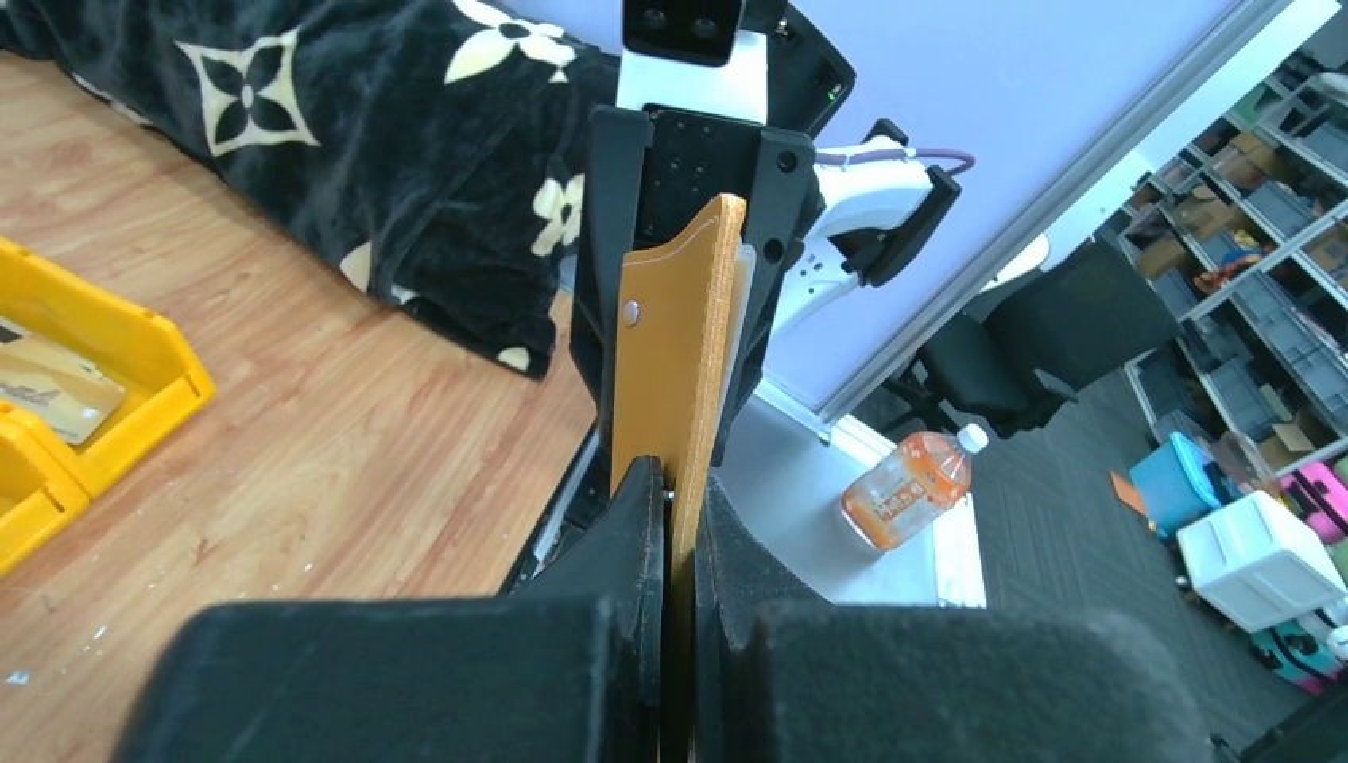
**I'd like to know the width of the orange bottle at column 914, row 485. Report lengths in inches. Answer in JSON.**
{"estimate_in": 3.5}

